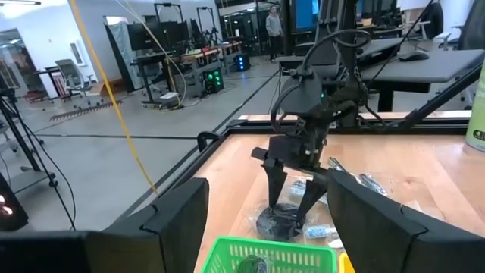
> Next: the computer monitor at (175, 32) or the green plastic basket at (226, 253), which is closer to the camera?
green plastic basket
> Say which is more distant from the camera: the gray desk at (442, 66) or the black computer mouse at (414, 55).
black computer mouse
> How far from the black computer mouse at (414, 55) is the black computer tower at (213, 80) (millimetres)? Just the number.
4284
